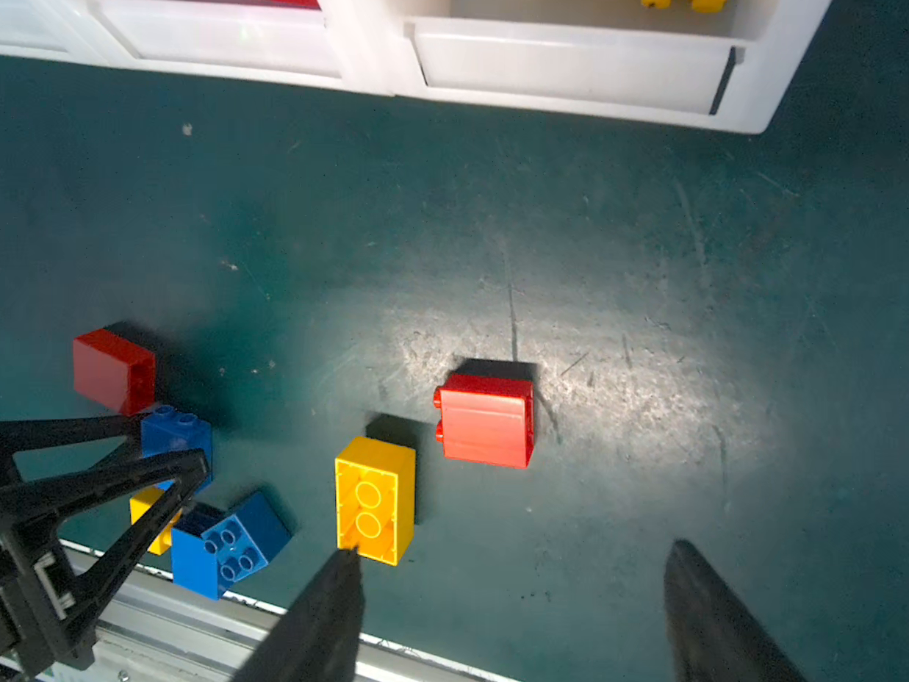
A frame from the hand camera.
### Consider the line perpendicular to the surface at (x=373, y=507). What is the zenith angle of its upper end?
~2°

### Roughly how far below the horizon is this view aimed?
~61°

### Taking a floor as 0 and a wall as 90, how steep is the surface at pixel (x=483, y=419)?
~2°

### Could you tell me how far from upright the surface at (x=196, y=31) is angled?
~47°

